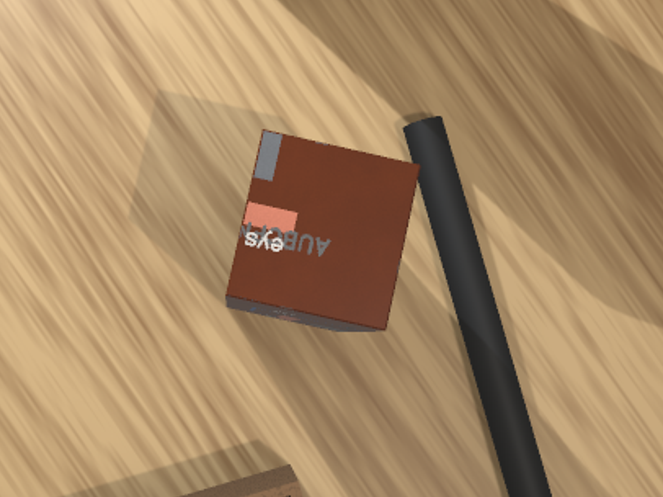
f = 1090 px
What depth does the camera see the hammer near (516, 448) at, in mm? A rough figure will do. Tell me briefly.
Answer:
638 millimetres from the camera.
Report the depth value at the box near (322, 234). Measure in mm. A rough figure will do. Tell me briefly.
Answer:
Somewhere near 461 millimetres.
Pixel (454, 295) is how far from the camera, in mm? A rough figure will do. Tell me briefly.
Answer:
The depth is 648 millimetres.
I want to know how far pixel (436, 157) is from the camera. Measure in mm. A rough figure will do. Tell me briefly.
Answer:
That's 647 millimetres.
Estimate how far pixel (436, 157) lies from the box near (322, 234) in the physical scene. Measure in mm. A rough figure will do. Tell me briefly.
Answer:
203 millimetres or so.
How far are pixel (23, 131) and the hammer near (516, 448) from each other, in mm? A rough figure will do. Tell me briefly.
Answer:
They're about 349 millimetres apart.
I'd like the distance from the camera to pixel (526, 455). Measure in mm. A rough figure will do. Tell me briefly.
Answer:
I'd estimate 638 millimetres.
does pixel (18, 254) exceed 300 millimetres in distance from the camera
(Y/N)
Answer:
Y
